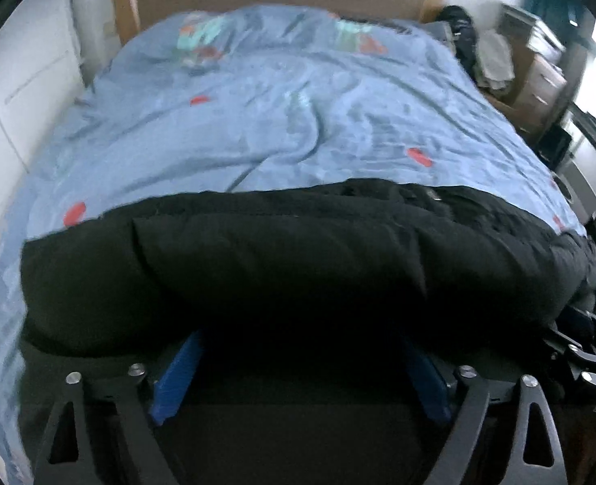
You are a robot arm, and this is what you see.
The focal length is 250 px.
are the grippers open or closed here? Both grippers at the bottom edge look open.
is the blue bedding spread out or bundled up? spread out, a bit wrinkled
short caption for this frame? Dark padded garment on a bed
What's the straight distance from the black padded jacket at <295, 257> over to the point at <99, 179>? 14.8 inches
